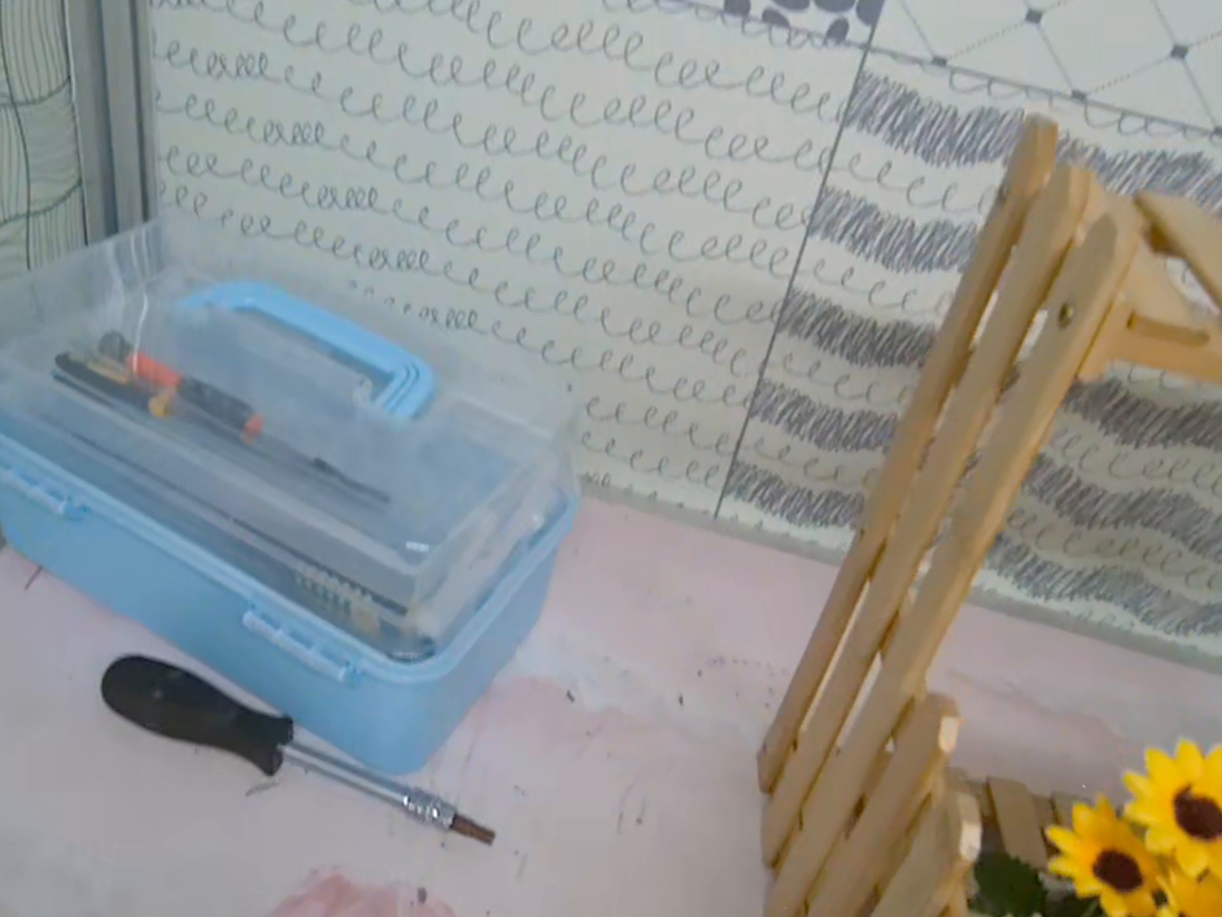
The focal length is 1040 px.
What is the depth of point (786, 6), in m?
0.51
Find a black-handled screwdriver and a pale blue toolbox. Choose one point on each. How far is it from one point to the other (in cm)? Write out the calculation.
Black-handled screwdriver: at (152, 696), depth ≈ 44.4 cm
Pale blue toolbox: at (287, 470), depth ≈ 45.9 cm
Gap in the image plane ≈ 10.5 cm
Depth gap = 45.9 - 44.4 = 1.5 cm
Distance = sqrt(gap in the image plane^2 + depth gap^2) = sqrt(10.5^2 + 1.5^2) = 10.6 cm
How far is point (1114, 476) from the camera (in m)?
0.60
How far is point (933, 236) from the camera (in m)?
0.55
